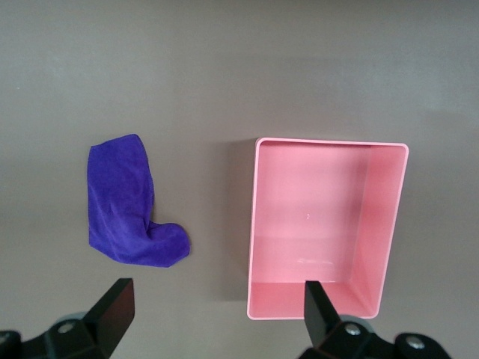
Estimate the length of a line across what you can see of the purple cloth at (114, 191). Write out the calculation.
True span ≈ 25.3 cm
Edge pixels: (92, 146), (151, 266)
Span in pixels = sqrt((151 - 92)^2 + (266 - 146)^2) = 134 px
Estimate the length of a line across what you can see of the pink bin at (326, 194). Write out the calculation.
True span ≈ 25.0 cm
Edge pixels: (251, 227), (392, 234)
Span in pixels = sqrt((392 - 251)^2 + (234 - 227)^2) = 141 px
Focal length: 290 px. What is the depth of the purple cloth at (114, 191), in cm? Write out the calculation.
Distance from the camera = focal length * true span / span in pixels = 290 * 25.3 / 134 = 54.8 cm
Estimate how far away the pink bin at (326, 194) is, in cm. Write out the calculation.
Distance from the camera = focal length * true span / span in pixels = 290 * 25.0 / 141 = 51.4 cm
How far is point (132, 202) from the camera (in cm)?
52.9
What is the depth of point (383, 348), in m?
0.101
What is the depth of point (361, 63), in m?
0.509
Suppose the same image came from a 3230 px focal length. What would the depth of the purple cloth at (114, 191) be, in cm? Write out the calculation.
Distance from the camera = focal length * true span / span in pixels = 3230 * 25.3 / 134 = 609.8 cm
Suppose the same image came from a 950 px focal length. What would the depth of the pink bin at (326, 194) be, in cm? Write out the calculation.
Distance from the camera = focal length * true span / span in pixels = 950 * 25.0 / 141 = 168.4 cm
